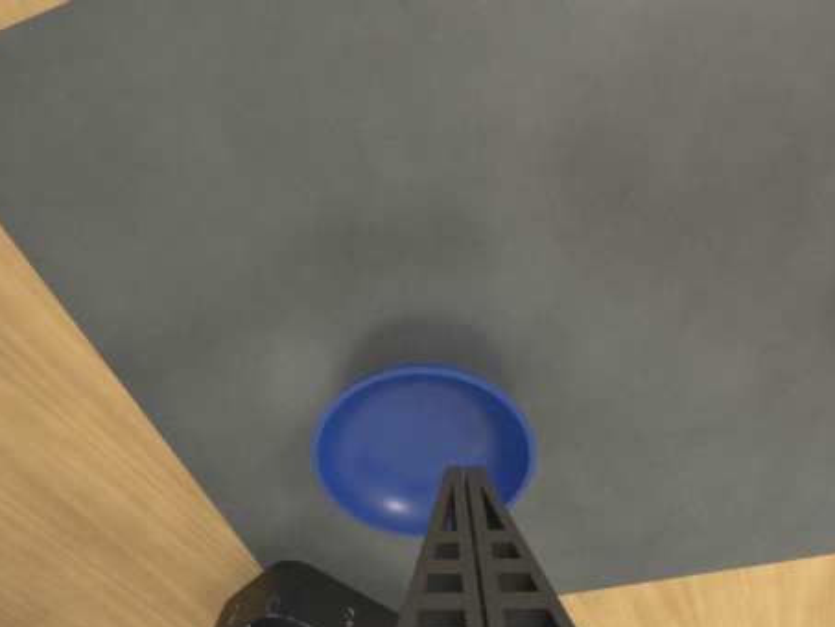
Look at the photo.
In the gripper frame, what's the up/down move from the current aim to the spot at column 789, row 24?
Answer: up 10.6cm
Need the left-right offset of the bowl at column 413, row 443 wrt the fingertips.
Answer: left 1.5cm
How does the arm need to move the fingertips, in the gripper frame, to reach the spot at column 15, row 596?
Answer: left 29.7cm; down 20.8cm; forward 9.1cm
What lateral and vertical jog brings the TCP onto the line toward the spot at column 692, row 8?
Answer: right 7.5cm; up 11.0cm
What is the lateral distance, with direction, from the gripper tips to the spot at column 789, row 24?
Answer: right 10.6cm
